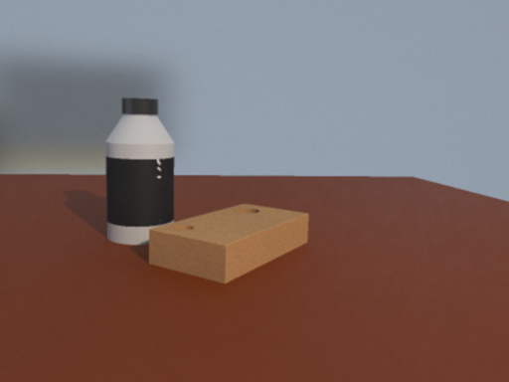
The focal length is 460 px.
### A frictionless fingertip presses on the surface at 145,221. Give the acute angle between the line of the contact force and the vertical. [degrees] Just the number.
90

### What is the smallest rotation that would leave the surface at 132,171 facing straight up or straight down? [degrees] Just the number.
90

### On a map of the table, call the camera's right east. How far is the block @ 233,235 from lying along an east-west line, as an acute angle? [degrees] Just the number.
58

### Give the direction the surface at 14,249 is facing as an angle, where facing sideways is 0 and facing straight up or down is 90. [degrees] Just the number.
90

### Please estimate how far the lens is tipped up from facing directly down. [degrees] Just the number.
81

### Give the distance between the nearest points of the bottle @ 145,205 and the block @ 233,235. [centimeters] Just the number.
3.1

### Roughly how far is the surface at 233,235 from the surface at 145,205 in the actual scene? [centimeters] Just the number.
9.5

